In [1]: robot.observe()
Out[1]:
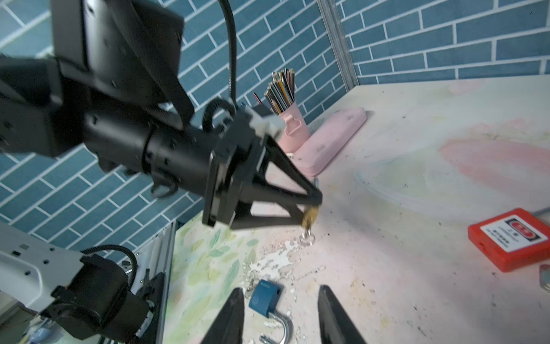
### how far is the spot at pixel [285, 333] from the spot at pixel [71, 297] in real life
roughly 11.6 inches

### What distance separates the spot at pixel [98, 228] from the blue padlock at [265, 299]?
roughly 23.1 inches

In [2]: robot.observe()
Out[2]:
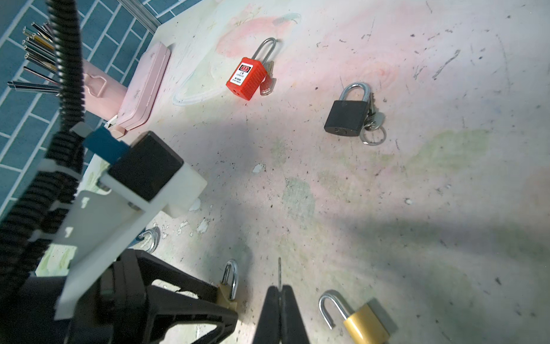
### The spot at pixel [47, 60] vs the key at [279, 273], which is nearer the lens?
the key at [279, 273]

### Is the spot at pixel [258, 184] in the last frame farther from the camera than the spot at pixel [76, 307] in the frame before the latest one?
no

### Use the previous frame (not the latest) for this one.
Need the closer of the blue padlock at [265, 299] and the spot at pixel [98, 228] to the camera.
the blue padlock at [265, 299]

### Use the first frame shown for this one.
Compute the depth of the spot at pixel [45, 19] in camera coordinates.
roughly 17.0 inches

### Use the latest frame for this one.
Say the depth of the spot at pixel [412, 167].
roughly 5.9 inches

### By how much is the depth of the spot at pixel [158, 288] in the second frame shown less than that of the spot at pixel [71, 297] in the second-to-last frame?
6.0 inches

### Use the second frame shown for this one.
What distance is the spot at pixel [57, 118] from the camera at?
roughly 21.1 inches

